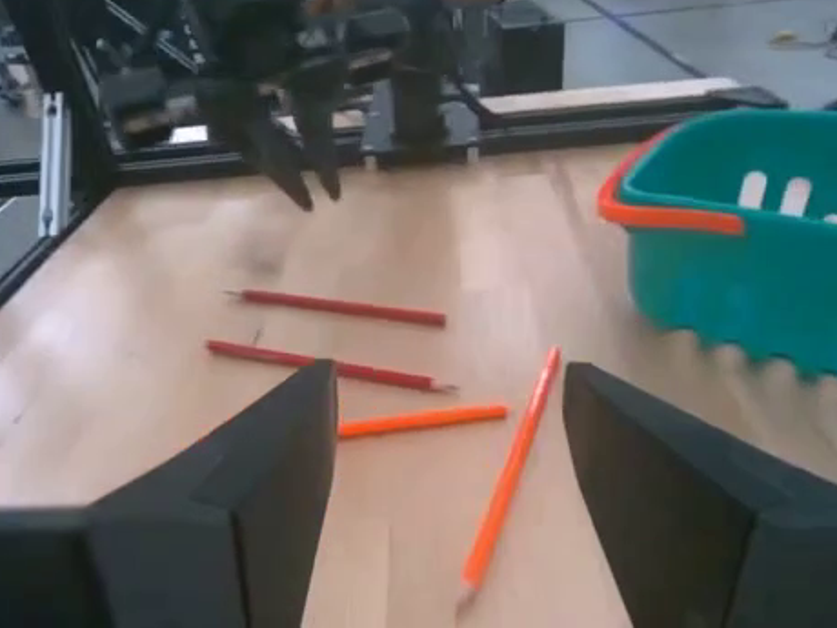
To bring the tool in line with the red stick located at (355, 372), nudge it left.
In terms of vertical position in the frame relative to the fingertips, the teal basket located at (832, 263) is further up.
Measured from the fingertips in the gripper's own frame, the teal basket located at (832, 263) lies 188 mm right, 25 mm down and 166 mm forward.
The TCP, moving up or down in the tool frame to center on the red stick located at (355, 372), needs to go 117 mm down.
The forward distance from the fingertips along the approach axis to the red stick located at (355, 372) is 233 mm.
